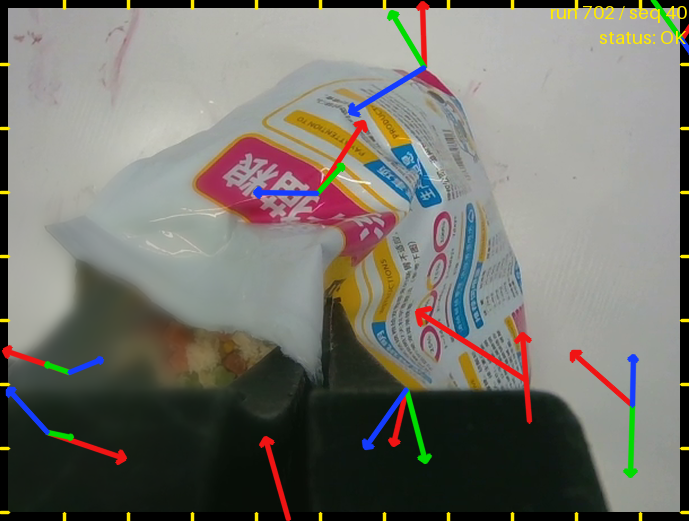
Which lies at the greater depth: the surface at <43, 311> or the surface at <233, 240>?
The surface at <43, 311>.
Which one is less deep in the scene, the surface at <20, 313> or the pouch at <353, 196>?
The pouch at <353, 196>.
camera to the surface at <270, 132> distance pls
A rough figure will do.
16cm.
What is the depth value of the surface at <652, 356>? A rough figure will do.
41cm.
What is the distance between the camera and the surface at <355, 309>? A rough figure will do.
16cm.
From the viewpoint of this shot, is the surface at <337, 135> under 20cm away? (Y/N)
Y.
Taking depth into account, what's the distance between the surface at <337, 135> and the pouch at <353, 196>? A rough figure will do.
3cm.
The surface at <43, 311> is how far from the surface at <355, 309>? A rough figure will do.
37cm.
